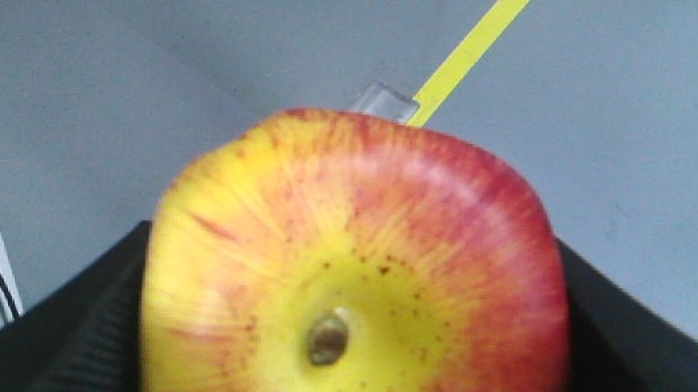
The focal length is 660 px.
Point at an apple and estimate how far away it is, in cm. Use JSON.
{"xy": [355, 282], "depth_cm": 9.7}
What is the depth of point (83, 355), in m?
0.079
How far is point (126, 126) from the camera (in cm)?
142.2
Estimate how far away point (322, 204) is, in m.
0.098
